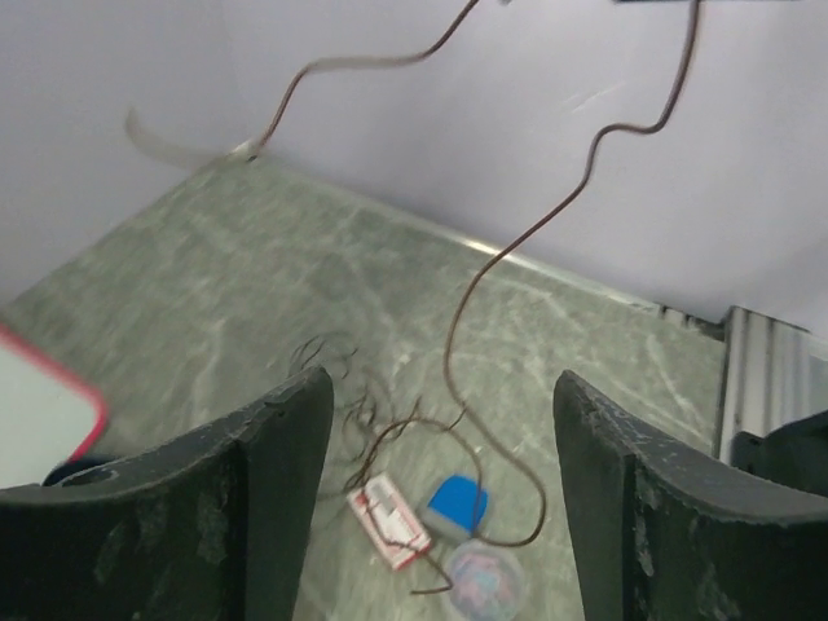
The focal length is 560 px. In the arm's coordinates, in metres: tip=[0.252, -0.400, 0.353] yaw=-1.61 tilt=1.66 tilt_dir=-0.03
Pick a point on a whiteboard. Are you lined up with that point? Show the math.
Whiteboard: pixel (10, 417)
Where the gripper would land if lowered straight down: below the image
Offset right in the image: about -0.304 m
Offset up in the image: about 0.136 m
Image right, in the arm's axes = (cos(yaw), sin(yaw)) = (cos(-1.61), sin(-1.61)) = (-0.039, -0.999)
Image up, in the arm's axes = (-sin(yaw), cos(yaw)) = (0.999, -0.039)
Move = offset right * image right + offset up * image up = -0.304 * (-0.039, -0.999) + 0.136 * (0.999, -0.039) = (0.148, 0.298) m
Goal = tip + move = (0.252, -0.400) + (0.148, 0.298) = (0.400, -0.102) m
Distance to move = sqrt(0.148^2 + 0.298^2) = 0.333 m
Lined up (within 0.02 m)? 0.333 >= 0.02, so no
